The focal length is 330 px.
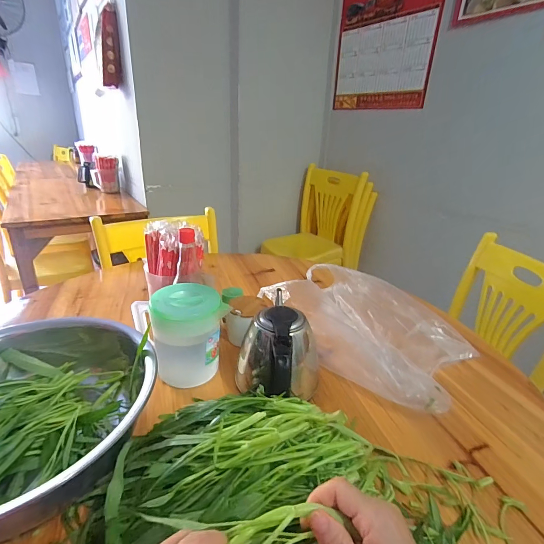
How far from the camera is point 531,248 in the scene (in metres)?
1.245

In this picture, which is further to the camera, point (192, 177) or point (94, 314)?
point (192, 177)

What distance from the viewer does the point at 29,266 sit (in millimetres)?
1310

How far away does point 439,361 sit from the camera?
0.624 m

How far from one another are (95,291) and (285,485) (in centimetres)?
69.8

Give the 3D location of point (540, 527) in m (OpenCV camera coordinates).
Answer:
(0.311, 0.295, 0.380)

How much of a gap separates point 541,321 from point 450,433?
0.646 meters

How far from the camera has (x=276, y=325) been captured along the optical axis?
1.588 ft

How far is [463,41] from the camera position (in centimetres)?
123.1

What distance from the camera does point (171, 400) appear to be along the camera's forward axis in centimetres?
52.2

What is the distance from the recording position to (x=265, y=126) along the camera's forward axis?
169.3 centimetres

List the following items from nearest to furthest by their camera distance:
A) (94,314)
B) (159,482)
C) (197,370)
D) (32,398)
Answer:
1. (159,482)
2. (32,398)
3. (197,370)
4. (94,314)

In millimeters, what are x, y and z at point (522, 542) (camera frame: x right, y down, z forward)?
(278, 300, 364)

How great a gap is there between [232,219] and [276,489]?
1621 mm

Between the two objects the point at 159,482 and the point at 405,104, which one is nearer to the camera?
the point at 159,482

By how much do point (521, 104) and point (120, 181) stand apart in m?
1.799

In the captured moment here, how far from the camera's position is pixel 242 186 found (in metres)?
1.763

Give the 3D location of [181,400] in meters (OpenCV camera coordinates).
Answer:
(-0.144, 0.205, 0.523)

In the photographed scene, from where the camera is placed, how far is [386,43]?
1441mm

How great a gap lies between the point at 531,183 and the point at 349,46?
1032 mm

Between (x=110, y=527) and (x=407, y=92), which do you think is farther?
(x=407, y=92)

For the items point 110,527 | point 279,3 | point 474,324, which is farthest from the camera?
point 279,3

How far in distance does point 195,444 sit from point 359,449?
17.8 centimetres
